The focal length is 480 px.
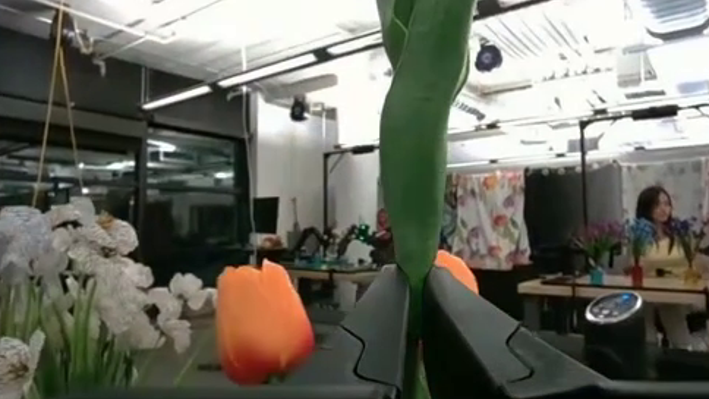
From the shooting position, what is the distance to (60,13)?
3.95m

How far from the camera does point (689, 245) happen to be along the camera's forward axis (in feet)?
7.76

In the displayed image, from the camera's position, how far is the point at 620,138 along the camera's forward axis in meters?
3.62

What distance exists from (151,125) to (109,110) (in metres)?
0.43

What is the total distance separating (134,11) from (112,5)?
158 millimetres

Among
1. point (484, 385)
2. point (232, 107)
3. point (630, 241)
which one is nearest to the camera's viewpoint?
point (484, 385)

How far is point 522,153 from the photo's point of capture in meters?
4.84

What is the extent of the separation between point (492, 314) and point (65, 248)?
227 millimetres

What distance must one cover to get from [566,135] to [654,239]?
2471mm

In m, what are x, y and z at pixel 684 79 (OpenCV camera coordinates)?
(2.543, -0.919, 3.512)

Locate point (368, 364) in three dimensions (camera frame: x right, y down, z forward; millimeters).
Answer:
(2, 22, 62)

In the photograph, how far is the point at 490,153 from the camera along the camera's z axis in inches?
197.38

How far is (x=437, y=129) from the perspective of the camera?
10.1cm

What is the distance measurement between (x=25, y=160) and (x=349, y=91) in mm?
2995

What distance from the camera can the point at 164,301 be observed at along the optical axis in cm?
31.1

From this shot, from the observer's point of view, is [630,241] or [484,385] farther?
[630,241]

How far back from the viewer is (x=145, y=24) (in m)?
4.06

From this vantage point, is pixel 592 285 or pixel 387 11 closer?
pixel 387 11

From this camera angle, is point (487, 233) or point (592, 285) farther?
point (487, 233)

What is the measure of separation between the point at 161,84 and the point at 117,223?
5231 mm

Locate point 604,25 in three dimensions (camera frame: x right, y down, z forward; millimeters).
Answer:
(1996, -1385, 3692)

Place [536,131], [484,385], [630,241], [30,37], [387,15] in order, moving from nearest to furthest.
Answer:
[484,385] < [387,15] < [630,241] < [30,37] < [536,131]

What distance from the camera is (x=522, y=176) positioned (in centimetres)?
473.2
